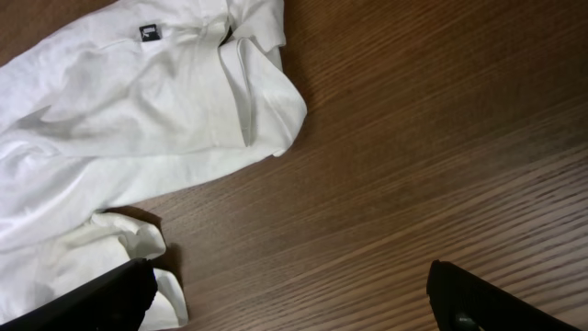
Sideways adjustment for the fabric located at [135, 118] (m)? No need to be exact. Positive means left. +0.15
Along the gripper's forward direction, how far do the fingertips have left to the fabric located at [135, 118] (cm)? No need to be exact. 20
